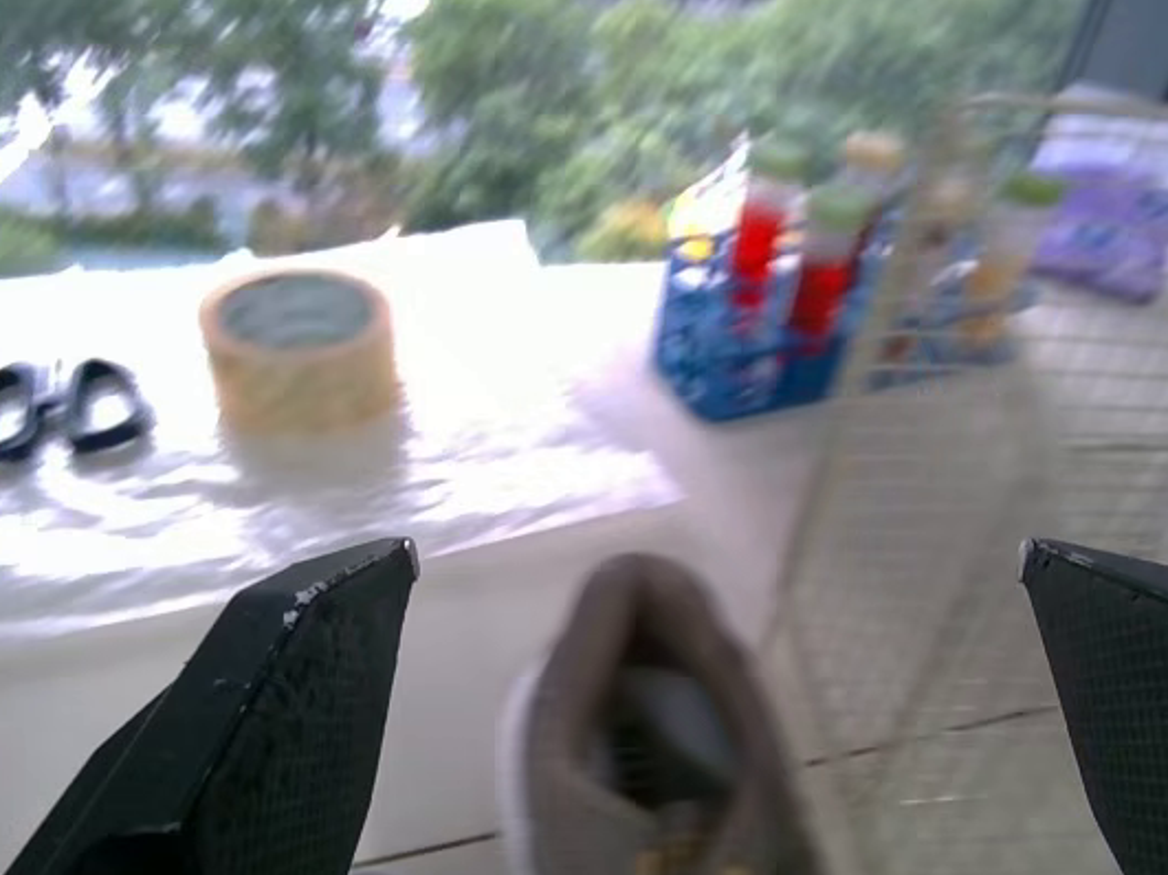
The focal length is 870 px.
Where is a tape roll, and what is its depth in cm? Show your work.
Pixel: (300, 348)
Endpoints: (210, 362), (391, 339)
Size in pixels = √((391 - 210)² + (362 - 339)²) = 182 px
Physical size ≈ 8.6 cm
Depth = focal length · physical size / size in pixels = 870 · 8.6 / 182 = 41.1 cm
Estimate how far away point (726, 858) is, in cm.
21.8
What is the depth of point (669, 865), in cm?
21.9
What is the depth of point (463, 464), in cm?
41.6
